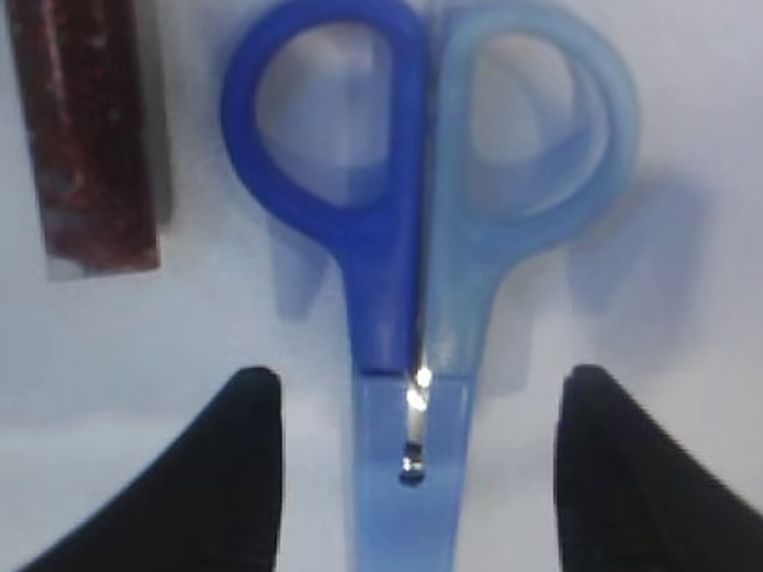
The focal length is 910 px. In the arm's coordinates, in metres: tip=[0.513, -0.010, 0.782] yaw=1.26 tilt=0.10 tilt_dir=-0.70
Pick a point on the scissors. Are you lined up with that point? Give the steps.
Scissors: pixel (420, 312)
Going straight down, the gripper lands at: (422, 378)
Offset right in the picture ~ -0.001 m
Offset up in the picture ~ 0.011 m
Picture right, in the arm's axes = (cos(yaw), sin(yaw)) = (cos(1.26), sin(1.26)) = (0.306, 0.952)
Picture up, in the arm's axes = (-sin(yaw), cos(yaw)) = (-0.952, 0.306)
Move = offset right * picture right + offset up * picture up = -0.001 * (0.306, 0.952) + 0.011 * (-0.952, 0.306) = (-0.011, 0.002) m
Goal = tip + move = (0.513, -0.010) + (-0.011, 0.002) = (0.502, -0.008) m
Length of the move = sqrt((-0.011)**2 + 0.002**2) = 0.011 m
Lined up (within 0.02 m)? 0.011 < 0.02, so yes
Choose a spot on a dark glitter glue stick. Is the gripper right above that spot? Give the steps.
Dark glitter glue stick: pixel (69, 15)
Going straight down, the gripper lands at: (422, 378)
Offset right in the picture ~ -0.041 m
Offset up in the picture ~ 0.054 m
Picture right, in the arm's axes = (cos(yaw), sin(yaw)) = (cos(1.26), sin(1.26)) = (0.306, 0.952)
Picture up, in the arm's axes = (-sin(yaw), cos(yaw)) = (-0.952, 0.306)
Move = offset right * picture right + offset up * picture up = -0.041 * (0.306, 0.952) + 0.054 * (-0.952, 0.306) = (-0.064, -0.023) m
Goal = tip + move = (0.513, -0.010) + (-0.064, -0.023) = (0.449, -0.033) m
Length of the move = sqrt((-0.064)**2 + (-0.023)**2) = 0.068 m
Lined up (within 0.02 m)? 0.068 >= 0.02, so no
